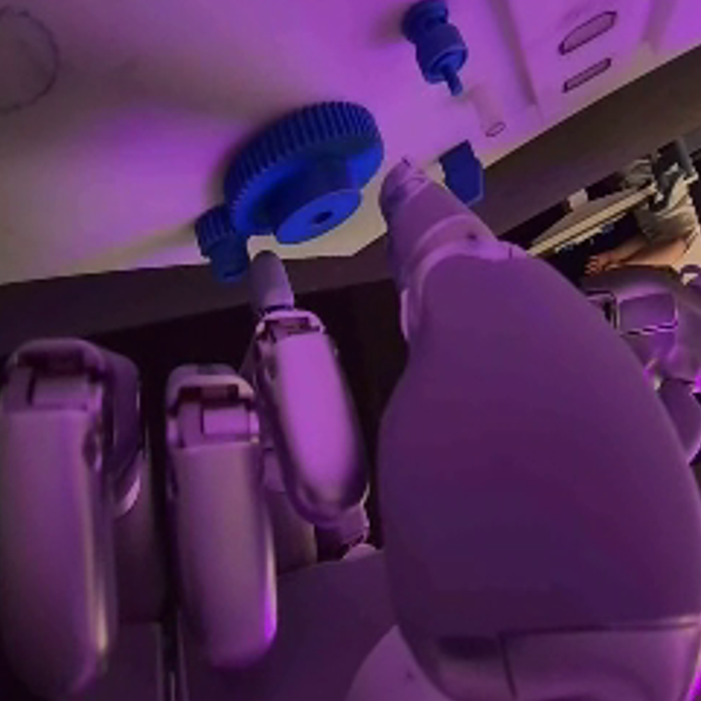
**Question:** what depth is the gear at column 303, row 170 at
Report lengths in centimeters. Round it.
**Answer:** 13 cm.

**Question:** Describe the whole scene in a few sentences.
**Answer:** A robotic hand with jointed fingers fills the lower part of the view, tinted by purple light. Beyond its fingertips, a blue toothed gear and several other blue parts rest on a light-colored surface. Part of a person can be seen in the background at the right.

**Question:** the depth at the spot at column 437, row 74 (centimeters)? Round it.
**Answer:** 10 cm.

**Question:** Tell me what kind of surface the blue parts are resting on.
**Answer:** They are on a pale, flat surface lit with purple light.

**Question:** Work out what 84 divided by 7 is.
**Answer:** 12

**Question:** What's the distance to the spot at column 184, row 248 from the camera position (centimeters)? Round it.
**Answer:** 18 cm.

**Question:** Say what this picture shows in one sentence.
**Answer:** A robotic hand reaches toward a blue gear on a pale surface, with other blue parts nearby.

